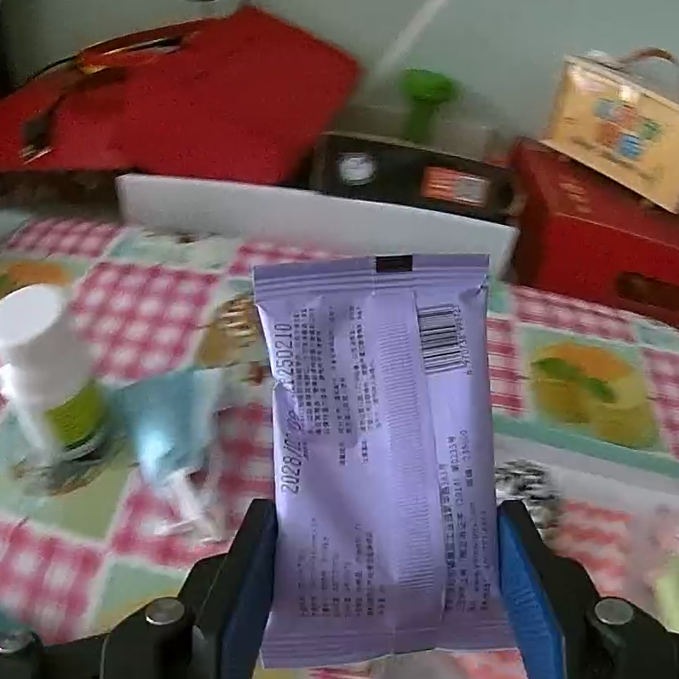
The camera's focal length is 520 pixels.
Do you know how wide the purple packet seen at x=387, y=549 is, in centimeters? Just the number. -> 5.0
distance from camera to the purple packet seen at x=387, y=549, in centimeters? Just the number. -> 10.9
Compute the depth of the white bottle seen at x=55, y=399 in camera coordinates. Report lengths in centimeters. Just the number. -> 24.5
